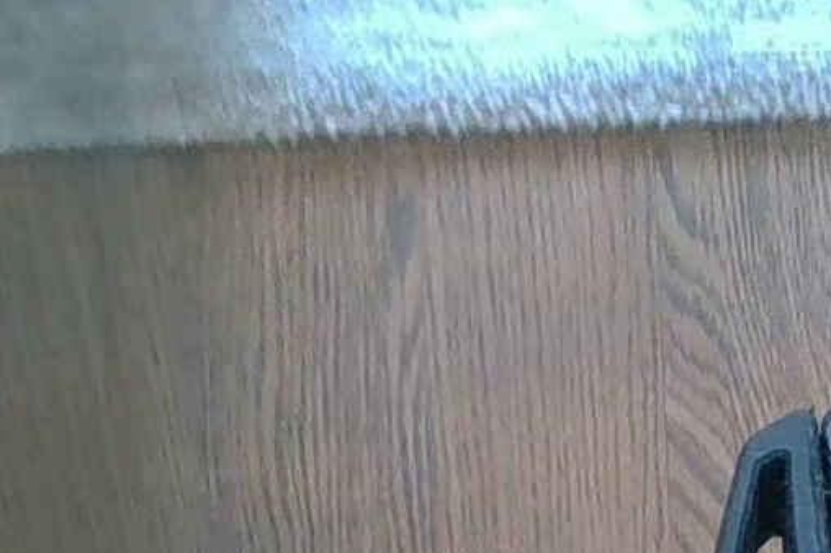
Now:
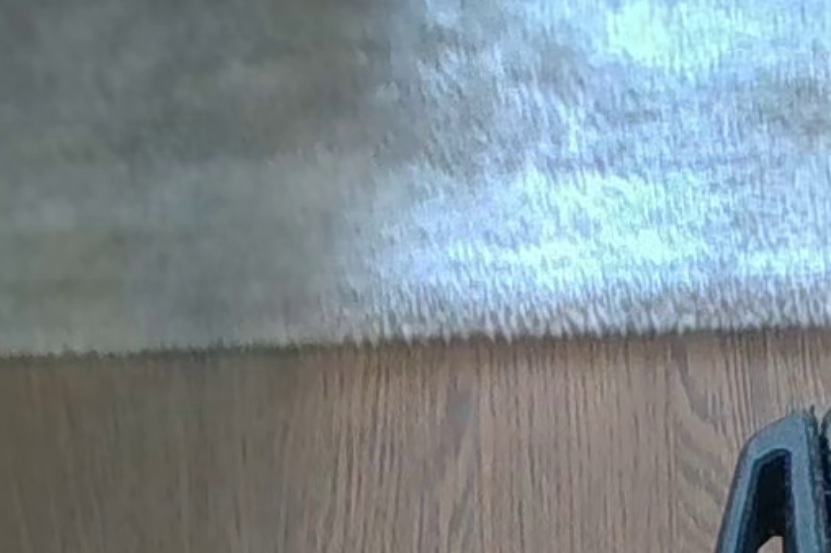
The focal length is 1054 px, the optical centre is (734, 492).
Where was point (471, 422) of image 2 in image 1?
[417, 238]
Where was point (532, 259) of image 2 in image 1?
[478, 31]
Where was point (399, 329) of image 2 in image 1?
[322, 124]
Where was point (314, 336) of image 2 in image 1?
[220, 132]
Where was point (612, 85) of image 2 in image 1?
out of view
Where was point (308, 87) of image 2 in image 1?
out of view
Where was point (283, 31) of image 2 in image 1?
out of view
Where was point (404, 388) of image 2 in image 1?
[334, 196]
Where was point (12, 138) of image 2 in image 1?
out of view
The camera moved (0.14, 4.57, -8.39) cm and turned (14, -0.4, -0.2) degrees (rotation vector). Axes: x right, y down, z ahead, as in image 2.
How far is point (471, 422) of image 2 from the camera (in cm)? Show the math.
In image 1: (417, 238)
Lens distortion: small
With the camera's turn undone = (417, 238) rotated by (-14, 0.4, 0.2) degrees = (434, 499)
Shift in y = 499 − 422 = 77 px
Pixels from centre = 499 − 492 = 7 px
Depth = (focal length × move down − pixels from centre × move ahead) ÷ shift = (1054 × 4.57 − 7 × (-8.39)) ÷ 77 = (4816.78 − (-58.73)) ÷ 77 = 4875.51 ÷ 77 = 63.3 cm
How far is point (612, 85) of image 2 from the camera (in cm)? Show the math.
In image 1: out of view, so can't triangulate
Depth by eye ≈ 66.0 cm
